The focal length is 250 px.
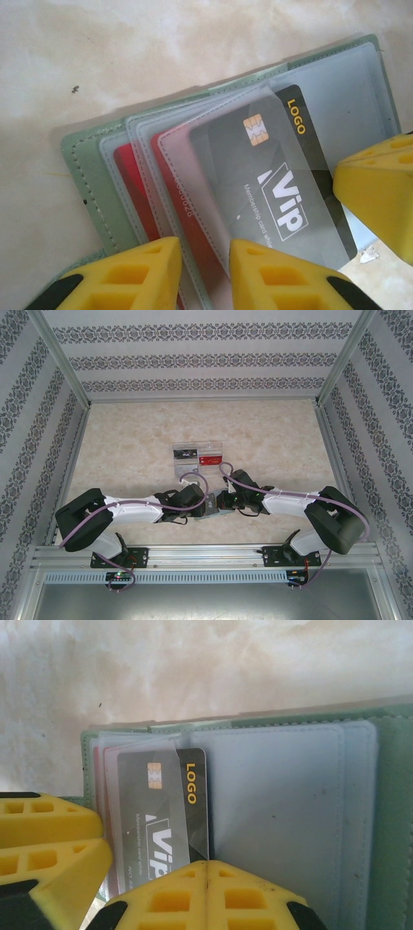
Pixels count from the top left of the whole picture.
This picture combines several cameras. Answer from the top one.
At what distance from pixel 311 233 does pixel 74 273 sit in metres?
0.097

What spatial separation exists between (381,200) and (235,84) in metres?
0.071

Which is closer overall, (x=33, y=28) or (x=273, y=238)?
(x=33, y=28)

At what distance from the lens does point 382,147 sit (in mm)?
109

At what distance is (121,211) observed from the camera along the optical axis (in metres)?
0.089

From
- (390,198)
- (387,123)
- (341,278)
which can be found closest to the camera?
(341,278)

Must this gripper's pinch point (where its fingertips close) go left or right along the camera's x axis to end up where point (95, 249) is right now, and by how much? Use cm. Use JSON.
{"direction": "left", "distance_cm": 3.9}

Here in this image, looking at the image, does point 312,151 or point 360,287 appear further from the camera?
point 360,287

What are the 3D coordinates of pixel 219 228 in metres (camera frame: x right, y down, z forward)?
(0.007, 0.028, 0.099)

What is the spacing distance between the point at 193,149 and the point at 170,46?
0.138 feet

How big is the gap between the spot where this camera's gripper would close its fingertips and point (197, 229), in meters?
0.008

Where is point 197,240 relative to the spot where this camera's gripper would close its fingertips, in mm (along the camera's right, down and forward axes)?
(-2, -3, 2)

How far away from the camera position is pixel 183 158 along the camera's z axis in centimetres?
9.4

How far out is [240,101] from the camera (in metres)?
0.103

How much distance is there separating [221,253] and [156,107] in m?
0.063

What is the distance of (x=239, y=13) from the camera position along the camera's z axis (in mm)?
110

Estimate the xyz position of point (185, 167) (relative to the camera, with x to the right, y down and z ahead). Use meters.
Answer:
(-0.006, 0.004, 0.094)

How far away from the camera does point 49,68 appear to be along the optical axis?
0.277ft

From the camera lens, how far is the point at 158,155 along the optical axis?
0.299 feet

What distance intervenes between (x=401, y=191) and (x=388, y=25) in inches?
4.56

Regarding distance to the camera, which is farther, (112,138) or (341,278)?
(112,138)

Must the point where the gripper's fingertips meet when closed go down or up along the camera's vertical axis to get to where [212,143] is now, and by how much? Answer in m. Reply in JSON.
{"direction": "up", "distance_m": 0.039}

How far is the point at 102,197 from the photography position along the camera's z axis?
8.7 cm

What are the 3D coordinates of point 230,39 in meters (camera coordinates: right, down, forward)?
(0.012, -0.051, 0.109)

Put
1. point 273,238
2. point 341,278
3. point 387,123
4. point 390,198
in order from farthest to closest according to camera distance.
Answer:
point 387,123 → point 273,238 → point 390,198 → point 341,278

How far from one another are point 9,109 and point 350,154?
142mm

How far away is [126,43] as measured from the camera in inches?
3.68
